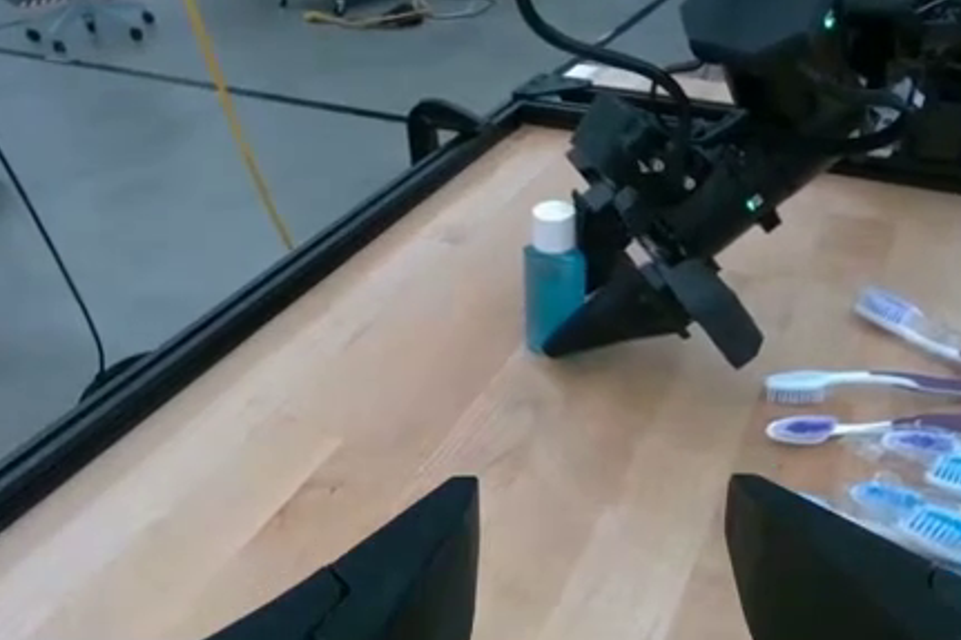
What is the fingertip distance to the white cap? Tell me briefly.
0.281 meters, roughly.

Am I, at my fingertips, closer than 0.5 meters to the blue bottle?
yep

